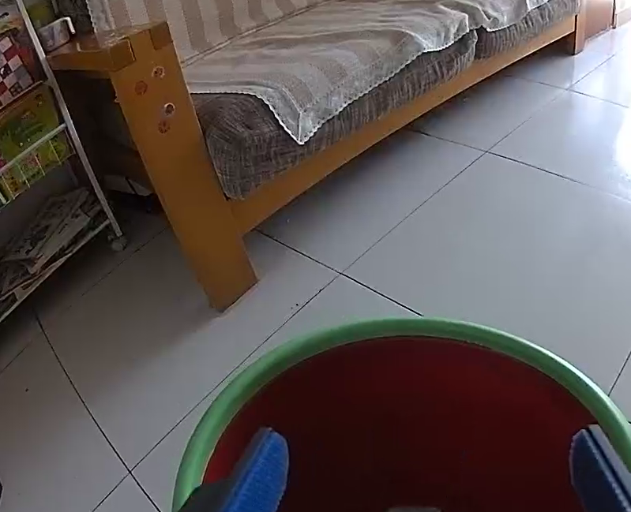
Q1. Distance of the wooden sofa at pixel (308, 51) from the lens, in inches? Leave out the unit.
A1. 40.6

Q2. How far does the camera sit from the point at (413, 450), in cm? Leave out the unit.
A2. 33.2

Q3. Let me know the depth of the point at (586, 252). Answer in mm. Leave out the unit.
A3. 914

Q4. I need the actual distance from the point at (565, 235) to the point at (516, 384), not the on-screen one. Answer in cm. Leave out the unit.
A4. 83.5

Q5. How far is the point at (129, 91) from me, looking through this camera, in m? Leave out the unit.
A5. 0.718

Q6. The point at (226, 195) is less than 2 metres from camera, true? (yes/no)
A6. Yes.

